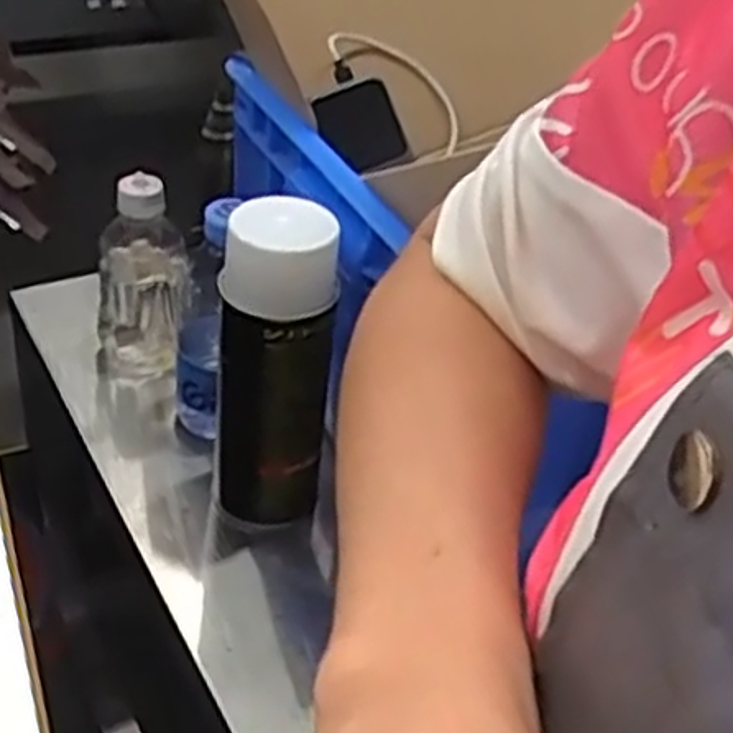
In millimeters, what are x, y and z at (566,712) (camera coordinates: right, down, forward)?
(42, 73, 233)

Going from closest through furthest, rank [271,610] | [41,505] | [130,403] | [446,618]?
[446,618], [271,610], [130,403], [41,505]

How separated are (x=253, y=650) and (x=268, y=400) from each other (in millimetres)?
138

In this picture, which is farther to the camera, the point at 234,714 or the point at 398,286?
the point at 234,714

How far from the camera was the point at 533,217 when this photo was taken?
1.071 feet

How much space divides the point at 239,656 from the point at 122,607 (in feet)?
1.615

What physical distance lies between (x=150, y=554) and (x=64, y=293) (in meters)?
0.271

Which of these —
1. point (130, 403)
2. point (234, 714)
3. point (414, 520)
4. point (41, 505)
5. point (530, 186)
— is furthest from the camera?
point (41, 505)

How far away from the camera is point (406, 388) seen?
13.19 inches

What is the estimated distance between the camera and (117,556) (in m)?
1.038

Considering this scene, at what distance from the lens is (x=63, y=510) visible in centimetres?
101.9

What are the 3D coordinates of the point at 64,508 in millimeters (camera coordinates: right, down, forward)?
(-292, 138, 1021)

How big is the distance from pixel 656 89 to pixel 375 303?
129mm

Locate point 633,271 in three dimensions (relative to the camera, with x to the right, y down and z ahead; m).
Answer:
(0.073, -0.026, 0.304)

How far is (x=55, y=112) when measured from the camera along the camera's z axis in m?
1.617

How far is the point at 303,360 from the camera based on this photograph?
1.934 ft

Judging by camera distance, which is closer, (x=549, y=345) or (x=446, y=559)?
(x=446, y=559)

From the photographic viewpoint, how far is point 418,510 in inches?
11.12

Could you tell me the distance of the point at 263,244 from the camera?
551 mm

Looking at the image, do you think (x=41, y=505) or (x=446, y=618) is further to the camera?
(x=41, y=505)

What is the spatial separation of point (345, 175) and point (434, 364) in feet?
0.994

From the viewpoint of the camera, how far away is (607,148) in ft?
0.993

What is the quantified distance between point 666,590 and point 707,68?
0.134 meters
